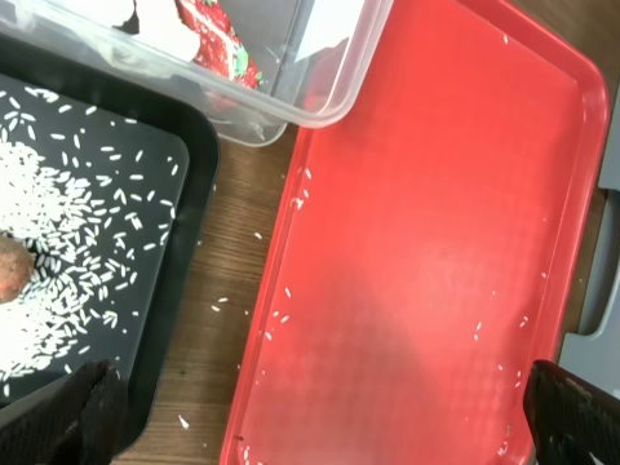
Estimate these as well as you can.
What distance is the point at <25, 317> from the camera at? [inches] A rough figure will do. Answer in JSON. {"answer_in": 9}
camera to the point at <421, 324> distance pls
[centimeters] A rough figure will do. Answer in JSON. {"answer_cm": 33}
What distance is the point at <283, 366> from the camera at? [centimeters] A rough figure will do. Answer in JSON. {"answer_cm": 29}
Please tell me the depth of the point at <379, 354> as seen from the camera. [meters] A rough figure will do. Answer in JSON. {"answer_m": 0.32}
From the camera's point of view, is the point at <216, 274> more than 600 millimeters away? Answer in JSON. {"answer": false}
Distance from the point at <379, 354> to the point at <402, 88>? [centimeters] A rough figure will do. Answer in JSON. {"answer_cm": 20}
